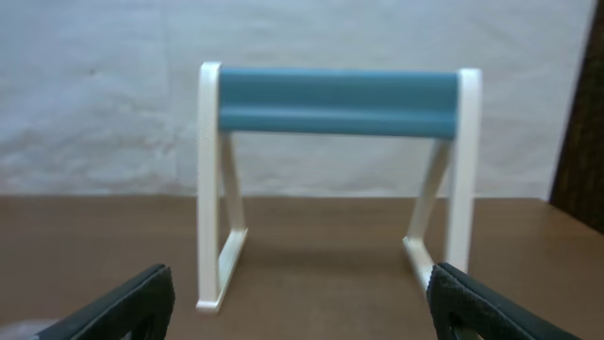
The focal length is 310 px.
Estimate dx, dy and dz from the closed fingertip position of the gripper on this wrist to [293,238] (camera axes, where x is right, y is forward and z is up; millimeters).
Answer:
(-13, 413, -78)

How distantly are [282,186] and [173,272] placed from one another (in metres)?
0.281

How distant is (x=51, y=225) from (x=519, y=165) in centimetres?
91.7

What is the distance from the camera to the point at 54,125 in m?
0.591

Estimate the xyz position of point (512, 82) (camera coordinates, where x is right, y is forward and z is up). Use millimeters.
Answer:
(417, 602, 177)

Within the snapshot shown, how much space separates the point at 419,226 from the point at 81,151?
0.642 m

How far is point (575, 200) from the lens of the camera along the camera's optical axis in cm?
68.9

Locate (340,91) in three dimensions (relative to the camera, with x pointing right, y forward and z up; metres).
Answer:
(0.041, 0.323, 0.085)

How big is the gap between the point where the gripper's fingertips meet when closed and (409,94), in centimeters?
27.3

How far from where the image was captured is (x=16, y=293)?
1.258ft

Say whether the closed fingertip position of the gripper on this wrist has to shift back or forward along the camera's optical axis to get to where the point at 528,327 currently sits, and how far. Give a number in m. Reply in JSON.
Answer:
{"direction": "back", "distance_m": 0.040}

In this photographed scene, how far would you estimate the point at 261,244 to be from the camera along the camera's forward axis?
496 millimetres

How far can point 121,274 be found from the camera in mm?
421

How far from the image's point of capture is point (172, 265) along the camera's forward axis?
441mm

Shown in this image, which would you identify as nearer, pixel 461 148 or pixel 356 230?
pixel 461 148

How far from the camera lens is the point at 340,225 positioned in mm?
555

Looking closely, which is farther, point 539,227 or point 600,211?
point 600,211

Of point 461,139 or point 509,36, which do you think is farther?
point 509,36

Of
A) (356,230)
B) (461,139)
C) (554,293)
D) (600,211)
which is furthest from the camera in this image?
(600,211)

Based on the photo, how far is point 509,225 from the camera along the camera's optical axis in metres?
0.572

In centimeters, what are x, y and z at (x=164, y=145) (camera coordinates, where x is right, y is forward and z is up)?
(-26.9, 61.0, 5.3)

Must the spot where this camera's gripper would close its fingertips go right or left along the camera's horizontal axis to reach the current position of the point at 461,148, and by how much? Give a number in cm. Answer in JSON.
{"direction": "right", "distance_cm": 16.5}

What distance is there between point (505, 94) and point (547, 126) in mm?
121

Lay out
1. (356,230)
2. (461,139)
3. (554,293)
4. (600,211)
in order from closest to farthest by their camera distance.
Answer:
(461,139)
(554,293)
(356,230)
(600,211)

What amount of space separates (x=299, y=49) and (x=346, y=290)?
41.5 centimetres

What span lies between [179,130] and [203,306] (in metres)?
0.358

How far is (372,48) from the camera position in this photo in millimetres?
568
